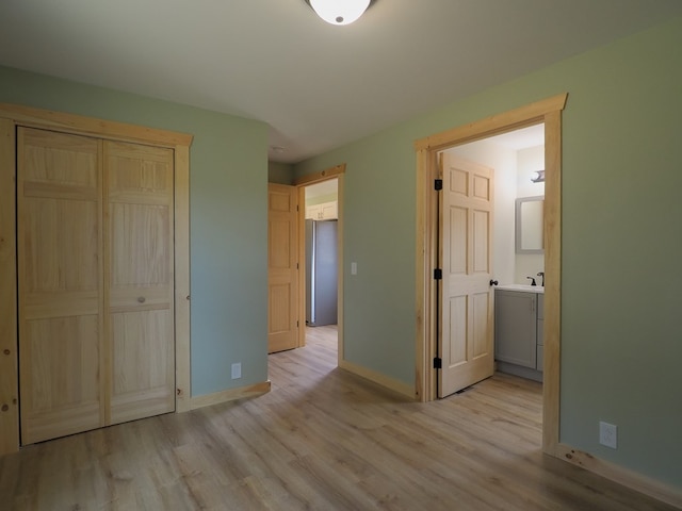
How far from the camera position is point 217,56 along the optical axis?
2115 millimetres

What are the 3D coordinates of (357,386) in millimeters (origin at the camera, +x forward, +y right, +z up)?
(3387, 154, -1230)

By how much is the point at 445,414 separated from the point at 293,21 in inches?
110

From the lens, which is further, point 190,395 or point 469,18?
point 190,395

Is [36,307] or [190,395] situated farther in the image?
[190,395]

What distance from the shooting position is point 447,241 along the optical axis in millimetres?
3090

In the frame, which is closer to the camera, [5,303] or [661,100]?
[661,100]

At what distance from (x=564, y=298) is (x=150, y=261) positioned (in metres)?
2.84

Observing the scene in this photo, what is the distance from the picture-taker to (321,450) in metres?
2.30

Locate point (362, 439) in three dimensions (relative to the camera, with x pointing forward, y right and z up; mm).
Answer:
(2447, 147, -1241)

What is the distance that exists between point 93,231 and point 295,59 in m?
1.80

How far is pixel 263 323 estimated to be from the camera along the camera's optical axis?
10.7ft

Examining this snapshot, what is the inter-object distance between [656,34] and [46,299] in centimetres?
384

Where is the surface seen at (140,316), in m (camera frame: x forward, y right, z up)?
(2.70, -1.49, -0.46)

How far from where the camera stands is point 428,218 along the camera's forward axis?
302 cm

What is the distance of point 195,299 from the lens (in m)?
2.91

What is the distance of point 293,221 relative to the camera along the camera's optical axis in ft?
15.2

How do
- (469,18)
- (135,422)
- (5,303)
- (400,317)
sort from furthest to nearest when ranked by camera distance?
(400,317), (135,422), (5,303), (469,18)

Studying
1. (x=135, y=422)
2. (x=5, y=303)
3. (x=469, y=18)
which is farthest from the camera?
(x=135, y=422)

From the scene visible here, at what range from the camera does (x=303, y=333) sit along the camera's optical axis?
479 centimetres

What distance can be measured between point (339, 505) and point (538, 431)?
1.57 meters

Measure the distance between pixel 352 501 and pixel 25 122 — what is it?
297 centimetres

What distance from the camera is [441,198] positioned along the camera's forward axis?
3059 millimetres
